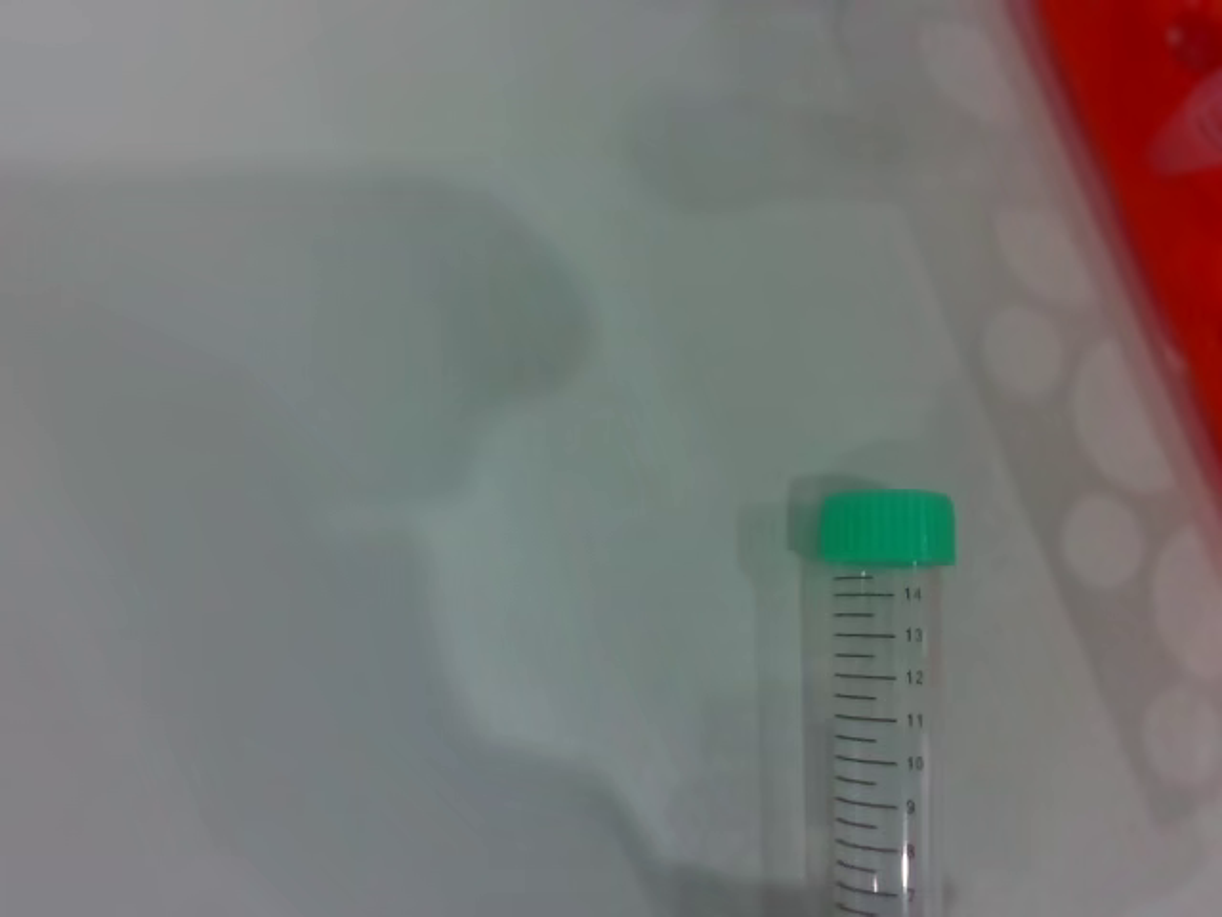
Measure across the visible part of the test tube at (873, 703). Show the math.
Actual size ≈ 2.0 cm
Edges: (806, 703), (940, 703)
Size in pixels = 940 - 806 = 134 px
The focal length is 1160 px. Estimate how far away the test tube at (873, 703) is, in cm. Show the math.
Distance from the camera = focal length · actual size / size in pixels = 1160 · 2.0 / 134 = 17.3 cm
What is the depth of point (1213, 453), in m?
0.20
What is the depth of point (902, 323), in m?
0.19
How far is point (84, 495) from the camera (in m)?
0.16
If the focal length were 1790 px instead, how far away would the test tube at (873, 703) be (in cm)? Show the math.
Distance from the camera = focal length · actual size / size in pixels = 1790 · 2.0 / 134 = 26.7 cm
